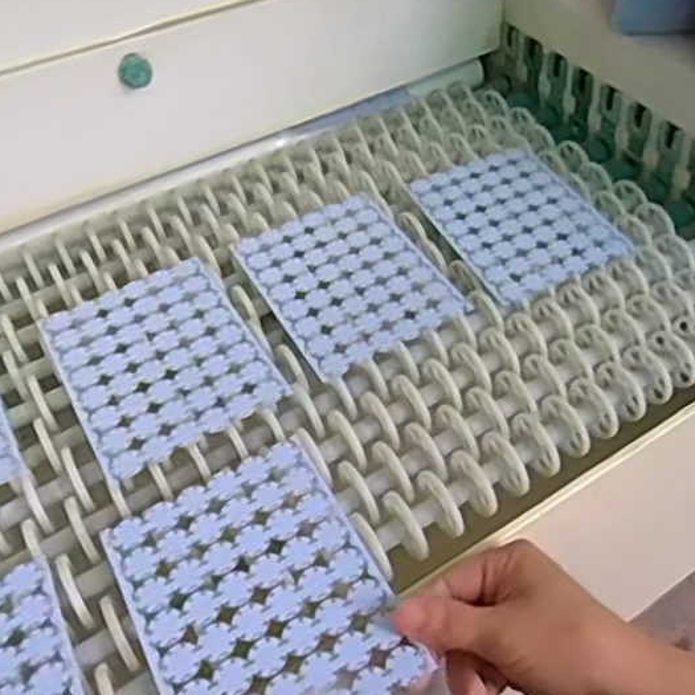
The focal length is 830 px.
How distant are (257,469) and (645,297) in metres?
0.294

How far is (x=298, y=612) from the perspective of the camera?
1.445 ft

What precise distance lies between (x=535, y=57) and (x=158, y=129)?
13.63 inches

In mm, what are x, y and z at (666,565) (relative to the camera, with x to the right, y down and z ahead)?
(336, 228, 860)

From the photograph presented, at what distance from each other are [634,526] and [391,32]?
1.843ft

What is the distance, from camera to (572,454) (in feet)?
1.710

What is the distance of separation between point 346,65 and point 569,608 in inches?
19.86

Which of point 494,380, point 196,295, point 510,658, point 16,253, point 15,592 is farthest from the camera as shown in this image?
point 16,253

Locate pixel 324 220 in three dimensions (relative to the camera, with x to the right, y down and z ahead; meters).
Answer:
(-0.016, -0.101, 0.647)

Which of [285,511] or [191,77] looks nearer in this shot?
[285,511]

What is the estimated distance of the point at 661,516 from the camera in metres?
0.865

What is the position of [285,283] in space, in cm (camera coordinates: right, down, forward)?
(-4.3, -4.7, 60.3)

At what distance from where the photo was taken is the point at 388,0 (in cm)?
69.6

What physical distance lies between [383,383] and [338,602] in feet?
0.498

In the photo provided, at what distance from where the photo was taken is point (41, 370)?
598 millimetres

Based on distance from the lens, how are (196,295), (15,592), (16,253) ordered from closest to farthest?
1. (15,592)
2. (196,295)
3. (16,253)

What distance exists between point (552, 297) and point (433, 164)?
19.6 centimetres

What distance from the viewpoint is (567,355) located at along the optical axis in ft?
1.806

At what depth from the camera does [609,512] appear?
87.2cm

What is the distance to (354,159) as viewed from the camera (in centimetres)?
72.2

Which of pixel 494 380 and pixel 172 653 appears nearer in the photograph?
pixel 172 653

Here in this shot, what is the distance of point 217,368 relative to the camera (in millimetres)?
557

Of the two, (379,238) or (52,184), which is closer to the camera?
(379,238)
